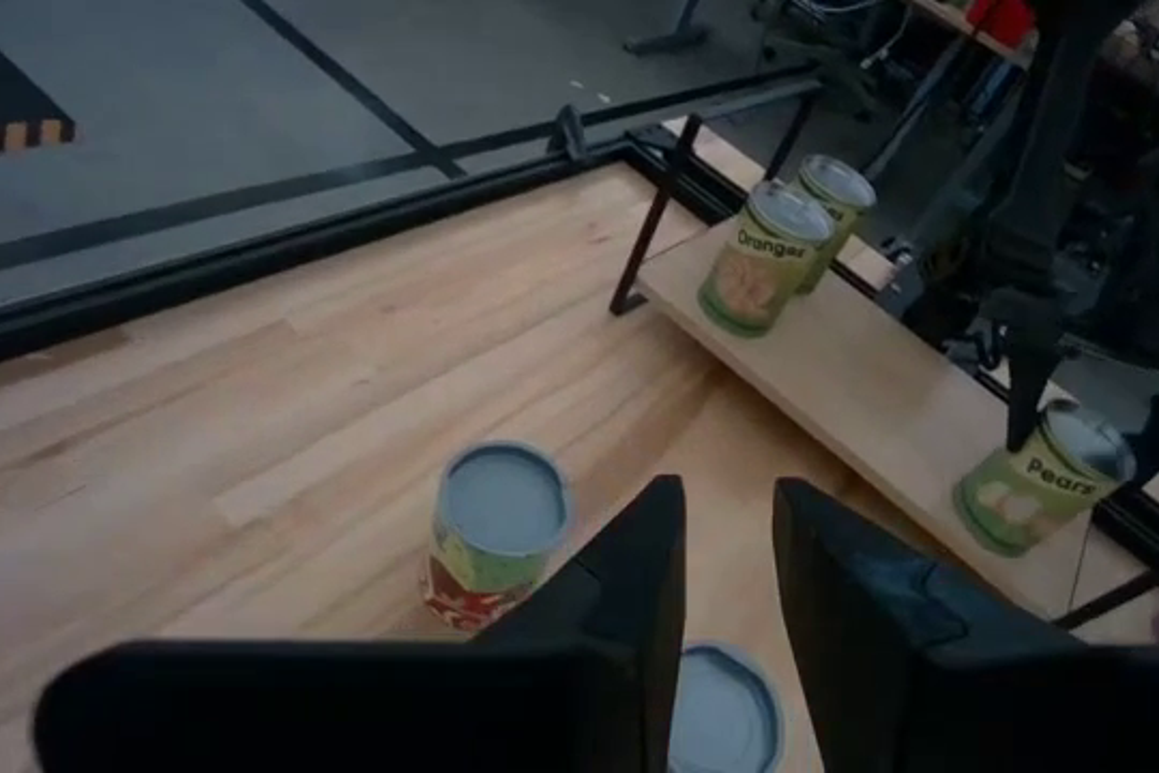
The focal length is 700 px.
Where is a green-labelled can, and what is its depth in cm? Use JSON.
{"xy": [1039, 477], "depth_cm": 45.7}
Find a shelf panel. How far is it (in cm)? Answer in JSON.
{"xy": [874, 421], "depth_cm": 54.3}
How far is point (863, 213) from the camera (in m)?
0.570
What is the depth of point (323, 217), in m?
0.509
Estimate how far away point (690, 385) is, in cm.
55.9
